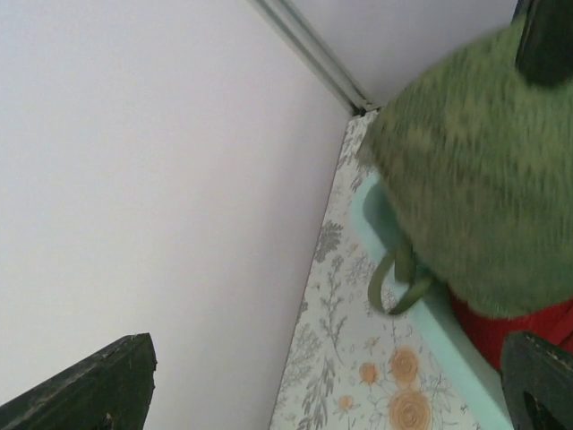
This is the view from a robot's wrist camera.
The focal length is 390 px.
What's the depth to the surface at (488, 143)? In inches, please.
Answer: 4.8
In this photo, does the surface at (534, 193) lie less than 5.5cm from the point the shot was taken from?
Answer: no
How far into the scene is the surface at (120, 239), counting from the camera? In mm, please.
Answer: 337
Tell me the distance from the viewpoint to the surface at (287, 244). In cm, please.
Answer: 48.1
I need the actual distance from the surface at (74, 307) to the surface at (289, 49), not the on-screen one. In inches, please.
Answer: 15.5
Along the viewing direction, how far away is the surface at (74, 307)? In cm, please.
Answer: 30.8
